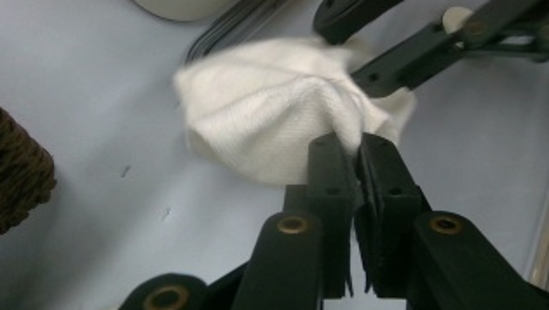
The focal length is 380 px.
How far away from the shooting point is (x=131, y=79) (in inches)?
6.40

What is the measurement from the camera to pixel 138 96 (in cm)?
16.0

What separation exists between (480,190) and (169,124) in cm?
15.1

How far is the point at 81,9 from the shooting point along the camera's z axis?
6.63 inches

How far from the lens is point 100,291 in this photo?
0.13m

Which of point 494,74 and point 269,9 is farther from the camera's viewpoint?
point 494,74

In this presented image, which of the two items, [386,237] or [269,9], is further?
[269,9]

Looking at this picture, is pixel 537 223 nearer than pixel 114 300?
No

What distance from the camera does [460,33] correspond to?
4.74 inches

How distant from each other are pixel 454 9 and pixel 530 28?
0.13 metres

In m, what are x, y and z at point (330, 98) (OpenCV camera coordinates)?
(0.014, -0.014, 0.095)

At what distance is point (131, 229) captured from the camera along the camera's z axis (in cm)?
14.2

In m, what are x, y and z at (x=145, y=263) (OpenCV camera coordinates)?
(-0.045, 0.038, 0.139)

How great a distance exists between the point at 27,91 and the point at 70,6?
43mm

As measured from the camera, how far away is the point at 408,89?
129 mm

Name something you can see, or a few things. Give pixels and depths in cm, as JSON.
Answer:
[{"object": "cloth", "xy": [265, 107], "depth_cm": 9.5}]

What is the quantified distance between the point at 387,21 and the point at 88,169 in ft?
0.56

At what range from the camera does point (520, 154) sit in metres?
0.20
